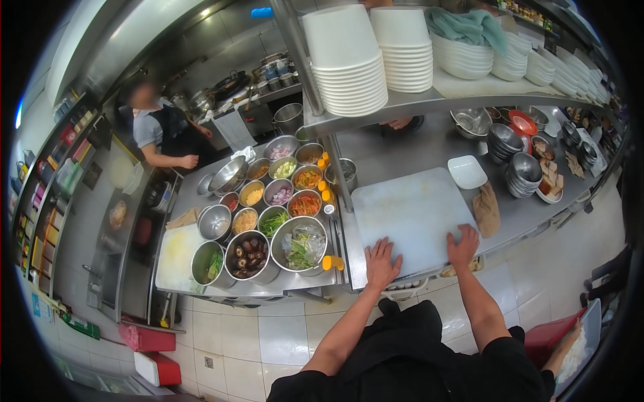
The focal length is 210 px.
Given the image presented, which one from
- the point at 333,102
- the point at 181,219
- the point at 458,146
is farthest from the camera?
the point at 181,219

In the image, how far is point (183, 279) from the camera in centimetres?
69.7

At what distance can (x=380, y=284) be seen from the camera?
0.500 metres

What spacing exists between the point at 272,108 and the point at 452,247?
160.9 cm

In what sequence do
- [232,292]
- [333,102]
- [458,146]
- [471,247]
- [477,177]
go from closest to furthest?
[333,102], [471,247], [477,177], [232,292], [458,146]

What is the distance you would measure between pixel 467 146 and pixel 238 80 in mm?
1908

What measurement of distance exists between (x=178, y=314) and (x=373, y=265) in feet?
5.897

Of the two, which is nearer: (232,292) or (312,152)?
(232,292)

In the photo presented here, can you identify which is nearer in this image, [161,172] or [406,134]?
[406,134]

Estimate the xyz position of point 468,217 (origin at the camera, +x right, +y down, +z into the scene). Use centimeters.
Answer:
(48.3, 7.0, 55.9)

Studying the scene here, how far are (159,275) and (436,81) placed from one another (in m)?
1.334

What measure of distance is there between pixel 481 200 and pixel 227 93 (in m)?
2.034

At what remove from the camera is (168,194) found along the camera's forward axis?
1.541 metres

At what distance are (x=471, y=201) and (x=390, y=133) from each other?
46.9 centimetres

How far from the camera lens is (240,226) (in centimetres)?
71.7

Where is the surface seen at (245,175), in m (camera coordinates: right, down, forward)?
(-0.332, -0.088, 0.835)

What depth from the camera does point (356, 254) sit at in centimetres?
63.7

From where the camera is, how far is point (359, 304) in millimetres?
448

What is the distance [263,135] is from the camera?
1.784m

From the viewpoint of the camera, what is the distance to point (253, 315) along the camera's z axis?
4.262ft

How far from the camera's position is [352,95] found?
0.356 m

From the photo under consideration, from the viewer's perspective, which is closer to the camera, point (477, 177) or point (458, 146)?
point (477, 177)

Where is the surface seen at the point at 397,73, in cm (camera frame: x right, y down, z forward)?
(15.1, -24.9, 34.5)
